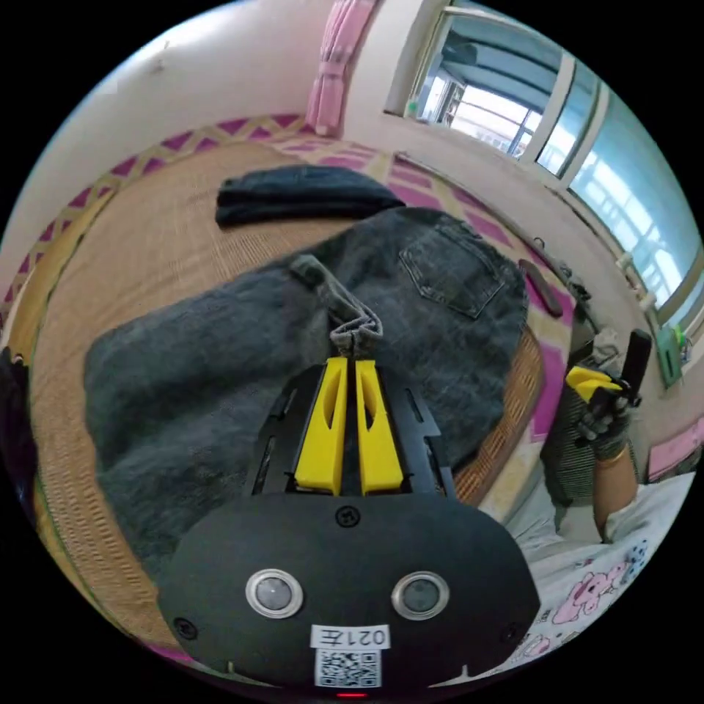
the spot at pixel column 509, row 212 depth (from camera)	79.4 centimeters
camera depth of the spot at pixel column 517, row 226	78.4 centimeters
the spot at pixel column 540, row 347 depth	33.8 centimeters
farther object (the spot at pixel column 273, row 229 | the spot at pixel column 457, row 199)	the spot at pixel column 457, row 199
range to the spot at pixel column 191, row 280	22.5 centimeters
lens-to-spot at pixel column 183, row 284 distance	22.0 centimeters
point-to-point distance the spot at pixel column 517, row 226–the spot at pixel column 191, row 280	140.8 centimeters
